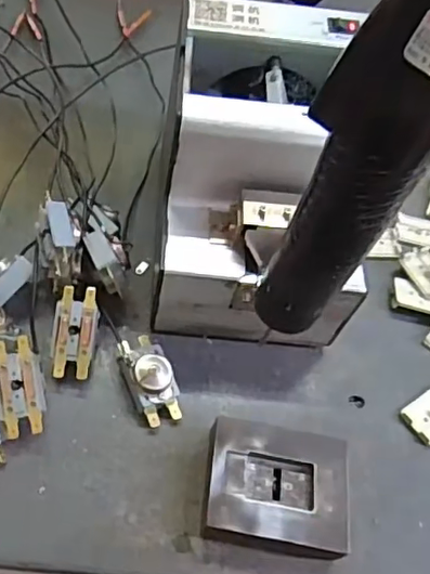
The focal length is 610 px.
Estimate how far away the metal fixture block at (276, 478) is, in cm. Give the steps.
Edges: (205, 488), (349, 488)
Actual span ≈ 8.6 cm
Span in the image = 349 − 205 = 144 px
Distance from the camera = focal length × actual span / span in the image = 610 × 8.6 / 144 = 36.4 cm
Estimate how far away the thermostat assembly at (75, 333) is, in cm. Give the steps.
Edges: (88, 286), (79, 381)
Actual span ≈ 6.4 cm
Span in the image = √((88 − 79)² + (381 − 286)²) = 95 px
Distance from the camera = focal length × actual span / span in the image = 610 × 6.4 / 95 = 41.1 cm
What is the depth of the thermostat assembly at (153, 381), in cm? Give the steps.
Edges: (124, 339), (153, 429)
Actual span ≈ 6.2 cm
Span in the image = √((153 − 124)² + (429 − 339)²) = 95 px
Distance from the camera = focal length × actual span / span in the image = 610 × 6.2 / 95 = 39.8 cm
